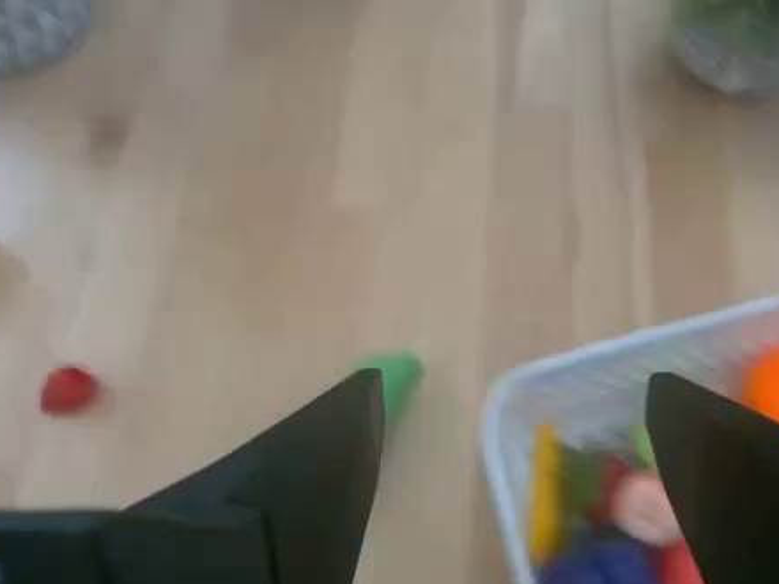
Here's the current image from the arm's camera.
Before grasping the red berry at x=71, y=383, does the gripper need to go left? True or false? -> True
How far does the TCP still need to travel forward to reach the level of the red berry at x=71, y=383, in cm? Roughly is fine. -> 17 cm
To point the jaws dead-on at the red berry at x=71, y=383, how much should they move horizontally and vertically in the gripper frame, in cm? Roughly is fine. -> Left: 21 cm and down: 8 cm
